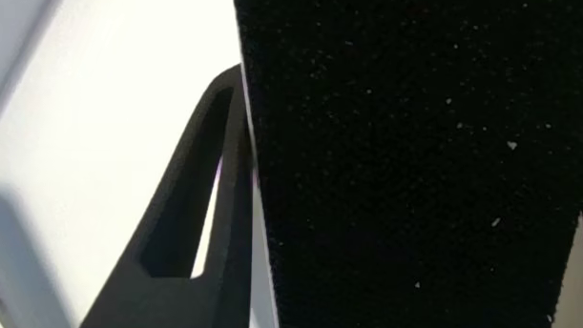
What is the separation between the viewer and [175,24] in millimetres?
273

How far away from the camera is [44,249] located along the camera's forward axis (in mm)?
306

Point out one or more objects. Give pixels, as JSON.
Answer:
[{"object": "block", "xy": [427, 72]}]

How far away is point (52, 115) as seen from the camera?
0.297m

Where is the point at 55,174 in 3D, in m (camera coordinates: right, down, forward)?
(-0.109, 0.004, 0.301)

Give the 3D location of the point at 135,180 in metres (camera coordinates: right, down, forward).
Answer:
(-0.069, 0.007, 0.288)

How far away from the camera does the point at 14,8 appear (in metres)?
0.263

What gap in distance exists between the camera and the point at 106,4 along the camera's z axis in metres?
0.282

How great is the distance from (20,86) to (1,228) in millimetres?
65

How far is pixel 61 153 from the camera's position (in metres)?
0.298

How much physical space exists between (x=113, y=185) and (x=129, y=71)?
0.052 meters

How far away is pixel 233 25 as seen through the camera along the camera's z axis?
266 mm

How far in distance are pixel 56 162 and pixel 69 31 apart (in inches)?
2.40

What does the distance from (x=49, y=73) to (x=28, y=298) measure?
102mm

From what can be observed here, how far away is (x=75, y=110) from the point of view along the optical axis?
293 mm
